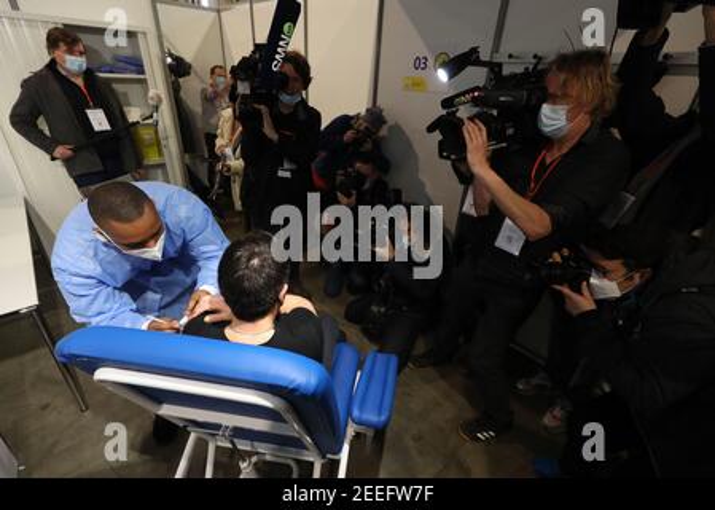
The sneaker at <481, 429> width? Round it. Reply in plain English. roughly 0.1 metres
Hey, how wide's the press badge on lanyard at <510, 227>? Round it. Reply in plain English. 0.1 metres, roughly.
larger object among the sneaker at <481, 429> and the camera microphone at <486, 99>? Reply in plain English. The camera microphone.
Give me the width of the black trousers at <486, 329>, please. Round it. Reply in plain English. Somewhere near 0.4 metres.
